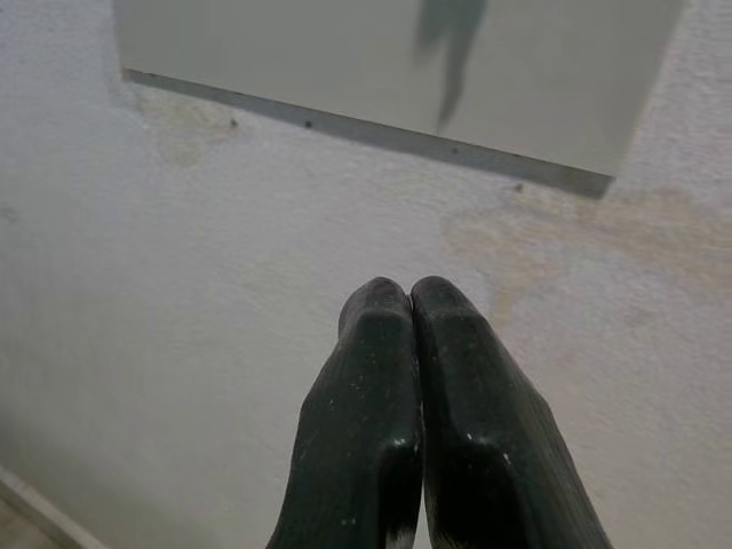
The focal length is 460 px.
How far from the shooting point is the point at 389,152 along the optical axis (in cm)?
25.1

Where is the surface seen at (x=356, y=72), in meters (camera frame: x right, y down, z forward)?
(-0.004, -0.104, 0.239)

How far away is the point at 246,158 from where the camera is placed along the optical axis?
303 millimetres

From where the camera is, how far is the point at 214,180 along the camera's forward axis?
32.6 centimetres

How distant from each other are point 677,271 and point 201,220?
30.0 centimetres

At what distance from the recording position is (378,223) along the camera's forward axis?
274mm

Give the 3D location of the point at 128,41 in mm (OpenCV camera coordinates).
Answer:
(-159, -156, 312)

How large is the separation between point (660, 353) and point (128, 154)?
1.237 ft

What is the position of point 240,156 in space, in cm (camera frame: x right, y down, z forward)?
(-8.1, -7.7, 30.5)

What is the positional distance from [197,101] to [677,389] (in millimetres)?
323

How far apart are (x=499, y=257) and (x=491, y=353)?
0.186m

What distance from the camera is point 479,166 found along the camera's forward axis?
0.756 ft

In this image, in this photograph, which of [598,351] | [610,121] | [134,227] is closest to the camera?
[610,121]

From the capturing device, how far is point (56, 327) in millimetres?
547

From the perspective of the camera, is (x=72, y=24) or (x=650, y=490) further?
(x=72, y=24)

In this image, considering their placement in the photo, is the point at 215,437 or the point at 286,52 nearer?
the point at 286,52

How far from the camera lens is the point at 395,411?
0.197ft

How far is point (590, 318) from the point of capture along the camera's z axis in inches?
9.32

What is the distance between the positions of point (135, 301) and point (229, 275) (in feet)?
0.458

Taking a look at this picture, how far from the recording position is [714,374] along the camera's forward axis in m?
0.220

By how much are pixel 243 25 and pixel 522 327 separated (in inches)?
9.03

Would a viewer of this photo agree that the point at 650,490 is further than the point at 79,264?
No

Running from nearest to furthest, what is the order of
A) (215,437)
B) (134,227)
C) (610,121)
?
(610,121)
(134,227)
(215,437)
